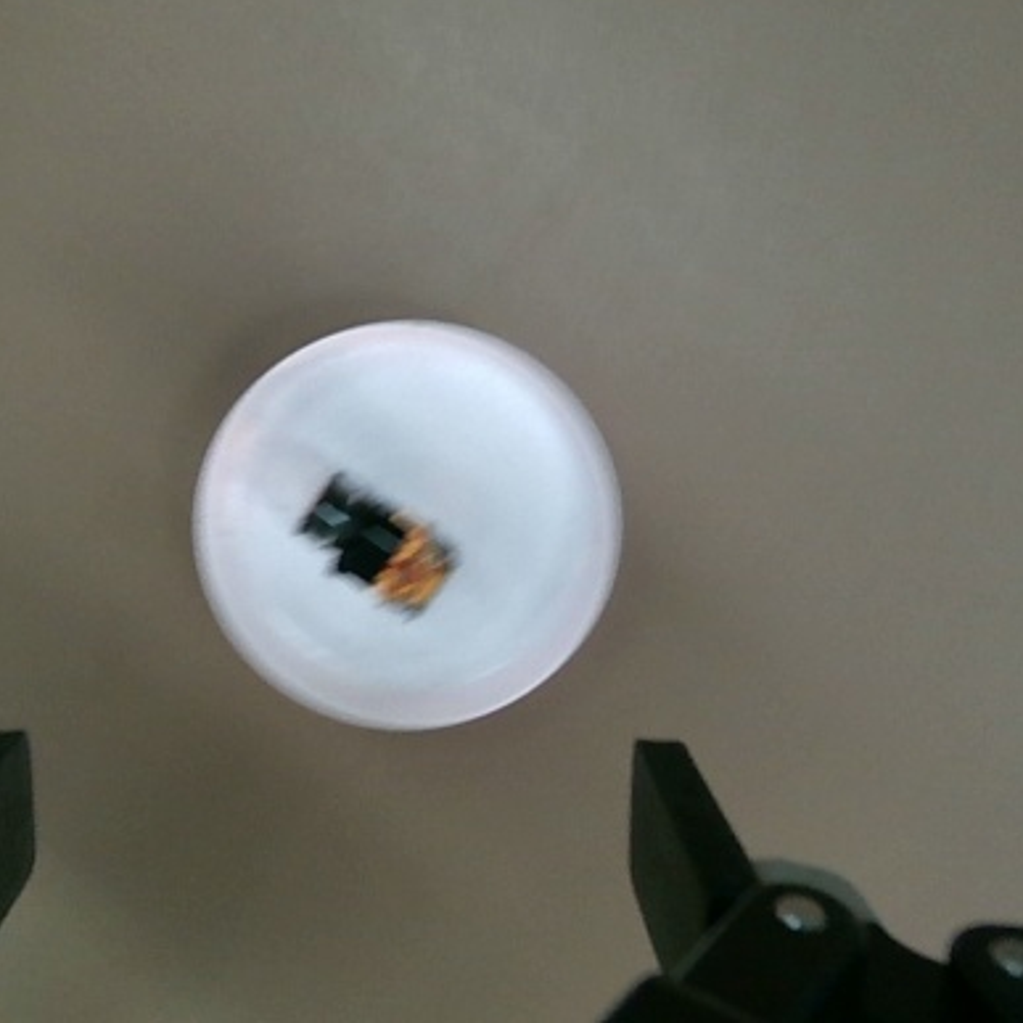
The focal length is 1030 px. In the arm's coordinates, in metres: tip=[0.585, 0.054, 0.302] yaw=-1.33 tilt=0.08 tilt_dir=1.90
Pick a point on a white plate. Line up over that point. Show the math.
White plate: at (434, 416)
Spot straight below the gripper: (430, 445)
Offset right in the picture ~ 0.002 m
Offset up in the picture ~ 0.013 m
Picture right, in the arm's axes = (cos(yaw), sin(yaw)) = (cos(-1.33), sin(-1.33)) = (0.238, -0.971)
Picture up, in the arm's axes = (-sin(yaw), cos(yaw)) = (0.971, 0.238)
Move = offset right * picture right + offset up * picture up = 0.002 * (0.238, -0.971) + 0.013 * (0.971, 0.238) = (0.013, 0.001) m
New position = tip + move = (0.585, 0.054) + (0.013, 0.001) = (0.598, 0.055) m
Distance to move = sqrt(0.013**2 + 0.001**2) = 0.013 m
Already lined up (within 0.02 m)? 0.013 < 0.02, so yes
